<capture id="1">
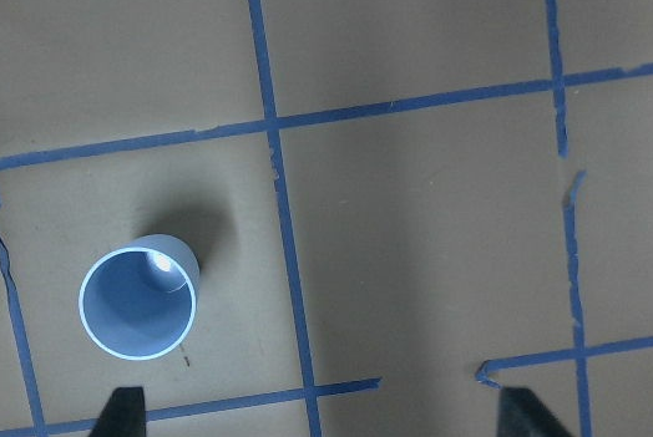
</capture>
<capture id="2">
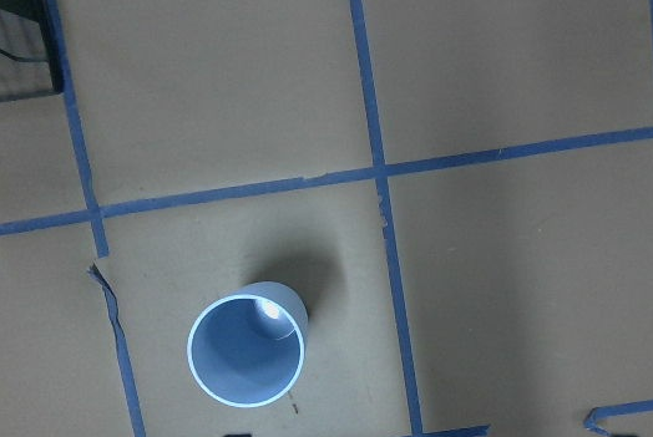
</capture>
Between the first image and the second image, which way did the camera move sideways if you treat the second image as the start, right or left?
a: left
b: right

b

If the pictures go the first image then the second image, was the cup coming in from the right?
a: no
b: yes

a

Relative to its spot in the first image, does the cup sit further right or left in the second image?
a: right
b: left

a

